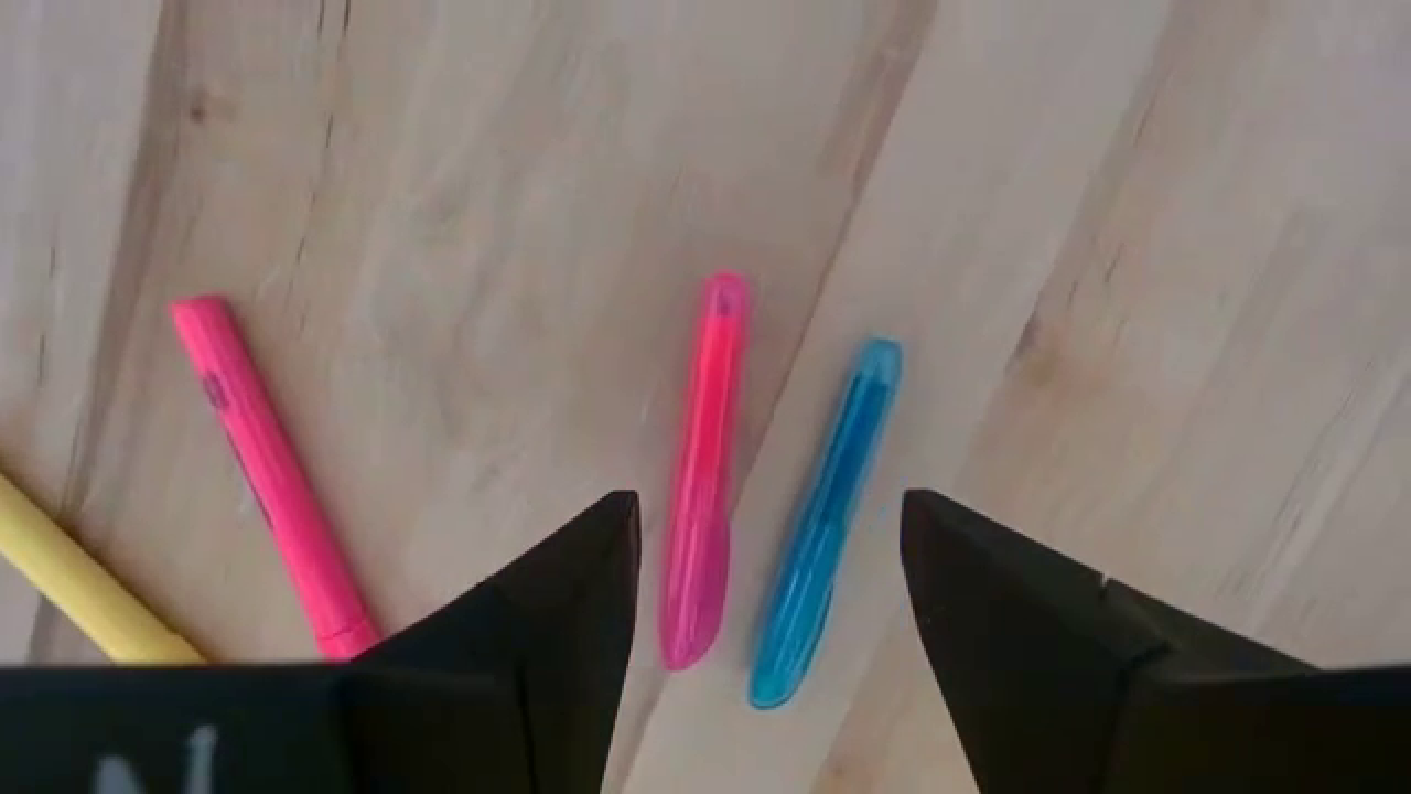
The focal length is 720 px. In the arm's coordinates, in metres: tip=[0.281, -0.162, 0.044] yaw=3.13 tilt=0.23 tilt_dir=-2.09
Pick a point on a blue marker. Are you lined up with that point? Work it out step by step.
Blue marker: pixel (823, 532)
Spot straight below the gripper: (734, 460)
Error right in the image ≈ 0.019 m
Error up in the image ≈ -0.017 m
Image right, in the arm's axes = (cos(yaw), sin(yaw)) = (cos(3.13), sin(3.13)) = (-1.000, 0.012)
Image up, in the arm's axes = (-sin(yaw), cos(yaw)) = (-0.012, -1.000)
Move = error right × image right + error up × image up = 0.019 × (-1.000, 0.012) + (-0.017) × (-0.012, -1.000) = (-0.019, 0.017) m
Goal = tip + move = (0.281, -0.162) + (-0.019, 0.017) = (0.262, -0.145) m
Distance to move = √((-0.019)² + 0.017²) = 0.025 m
Lined up (within 0.02 m)? 0.025 ≥ 0.02, so no
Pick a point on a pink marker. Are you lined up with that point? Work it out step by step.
Pink marker: pixel (699, 508)
Spot straight below the gripper: (734, 460)
Error right in the image ≈ -0.008 m
Error up in the image ≈ -0.010 m
Image right, in the arm's axes = (cos(yaw), sin(yaw)) = (cos(3.13), sin(3.13)) = (-1.000, 0.012)
Image up, in the arm's axes = (-sin(yaw), cos(yaw)) = (-0.012, -1.000)
Move = error right × image right + error up × image up = -0.008 × (-1.000, 0.012) + (-0.010) × (-0.012, -1.000) = (0.008, 0.010) m
Goal = tip + move = (0.281, -0.162) + (0.008, 0.010) = (0.289, -0.152) m
Distance to move = √(0.008² + 0.010²) = 0.013 m
Lined up (within 0.02 m)? 0.013 < 0.02, so yes
